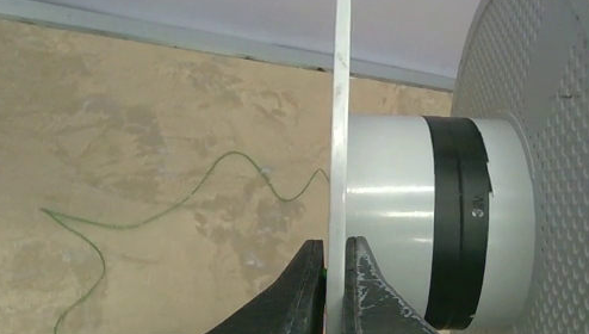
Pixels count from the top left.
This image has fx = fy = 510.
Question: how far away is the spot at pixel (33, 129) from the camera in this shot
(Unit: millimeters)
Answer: 497 millimeters

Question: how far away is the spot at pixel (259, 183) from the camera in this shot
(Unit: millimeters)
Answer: 578 millimeters

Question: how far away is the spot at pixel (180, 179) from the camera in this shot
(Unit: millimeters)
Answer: 540 millimeters

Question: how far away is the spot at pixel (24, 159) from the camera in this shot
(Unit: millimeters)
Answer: 485 millimeters

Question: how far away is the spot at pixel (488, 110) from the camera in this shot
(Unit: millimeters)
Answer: 190 millimeters

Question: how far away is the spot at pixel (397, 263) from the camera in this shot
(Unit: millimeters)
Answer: 150 millimeters

